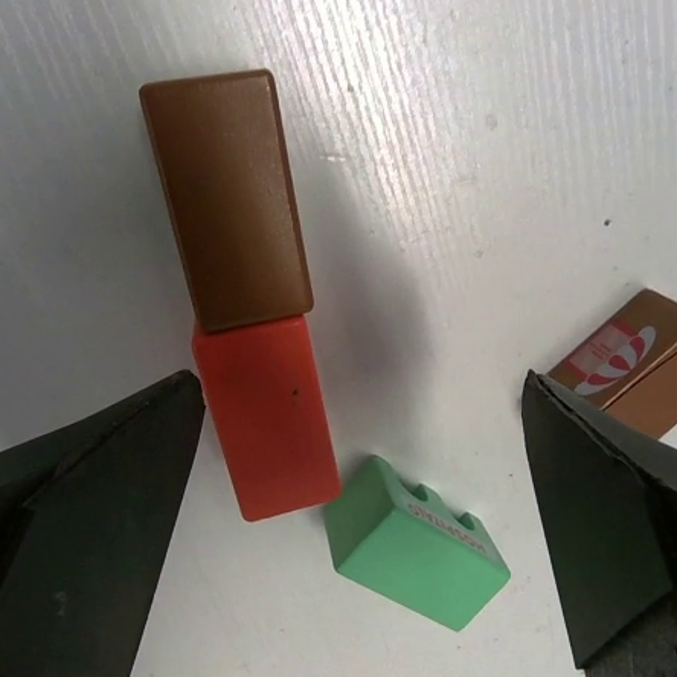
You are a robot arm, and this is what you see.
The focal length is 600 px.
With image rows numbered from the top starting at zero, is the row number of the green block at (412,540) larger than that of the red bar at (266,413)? yes
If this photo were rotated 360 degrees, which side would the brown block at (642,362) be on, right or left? right
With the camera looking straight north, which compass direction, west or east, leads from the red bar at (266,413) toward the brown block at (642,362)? east
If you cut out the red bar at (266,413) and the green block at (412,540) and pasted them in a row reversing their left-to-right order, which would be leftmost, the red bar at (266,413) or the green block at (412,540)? the green block
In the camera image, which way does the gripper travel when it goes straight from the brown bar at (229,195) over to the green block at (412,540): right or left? right
